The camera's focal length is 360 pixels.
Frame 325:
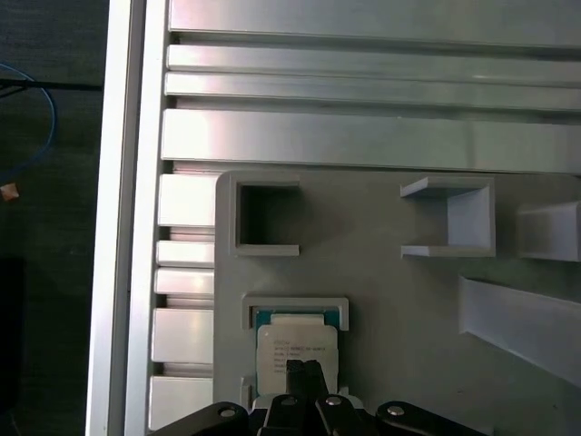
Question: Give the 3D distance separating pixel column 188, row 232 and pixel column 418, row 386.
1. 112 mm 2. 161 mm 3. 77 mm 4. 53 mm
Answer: 2

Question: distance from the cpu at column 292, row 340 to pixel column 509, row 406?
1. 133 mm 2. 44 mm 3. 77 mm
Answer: 1

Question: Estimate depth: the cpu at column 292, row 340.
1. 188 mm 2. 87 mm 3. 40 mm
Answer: 1

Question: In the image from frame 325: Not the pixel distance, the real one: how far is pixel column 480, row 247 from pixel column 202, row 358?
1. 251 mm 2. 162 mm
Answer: 2

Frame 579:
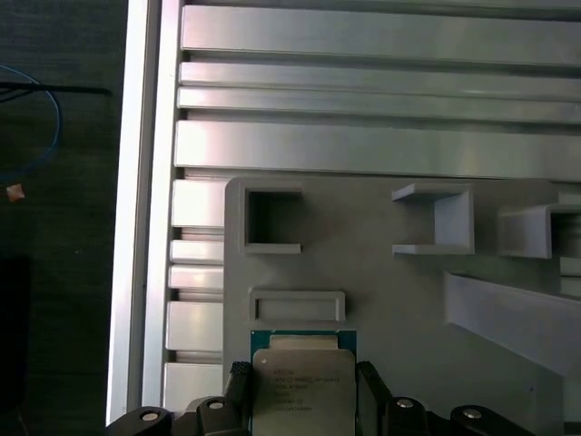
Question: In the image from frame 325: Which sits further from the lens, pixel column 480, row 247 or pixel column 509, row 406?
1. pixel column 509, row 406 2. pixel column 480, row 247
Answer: 1

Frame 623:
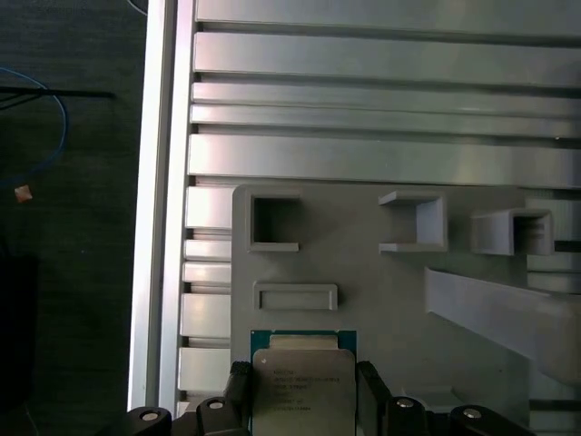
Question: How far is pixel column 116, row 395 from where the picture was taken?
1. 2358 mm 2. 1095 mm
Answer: 2

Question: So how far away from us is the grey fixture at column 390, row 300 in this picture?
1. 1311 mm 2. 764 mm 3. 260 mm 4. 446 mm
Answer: 3

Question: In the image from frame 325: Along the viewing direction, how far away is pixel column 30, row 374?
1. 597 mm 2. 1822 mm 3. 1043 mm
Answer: 3

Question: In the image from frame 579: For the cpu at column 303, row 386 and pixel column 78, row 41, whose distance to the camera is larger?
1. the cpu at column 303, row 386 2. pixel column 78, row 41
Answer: 2

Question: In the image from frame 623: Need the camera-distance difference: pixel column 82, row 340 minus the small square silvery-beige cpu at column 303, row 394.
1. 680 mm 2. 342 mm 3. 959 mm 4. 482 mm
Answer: 3

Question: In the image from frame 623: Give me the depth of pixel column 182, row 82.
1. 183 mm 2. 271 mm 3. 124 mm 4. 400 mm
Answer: 2

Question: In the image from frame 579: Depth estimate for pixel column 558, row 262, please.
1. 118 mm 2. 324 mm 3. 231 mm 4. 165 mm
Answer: 3

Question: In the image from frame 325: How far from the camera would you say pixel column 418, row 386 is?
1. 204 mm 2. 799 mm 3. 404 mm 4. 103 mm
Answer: 1

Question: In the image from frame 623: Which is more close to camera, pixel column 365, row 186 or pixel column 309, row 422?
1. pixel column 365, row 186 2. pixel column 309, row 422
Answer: 2

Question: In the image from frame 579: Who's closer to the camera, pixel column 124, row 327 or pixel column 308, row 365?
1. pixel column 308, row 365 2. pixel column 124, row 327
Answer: 1

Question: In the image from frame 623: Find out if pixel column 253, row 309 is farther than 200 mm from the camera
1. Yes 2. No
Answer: 1

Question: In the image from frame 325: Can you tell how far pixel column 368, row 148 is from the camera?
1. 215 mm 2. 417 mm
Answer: 1

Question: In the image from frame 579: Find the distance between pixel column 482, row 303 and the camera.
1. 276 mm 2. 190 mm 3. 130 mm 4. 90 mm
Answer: 2

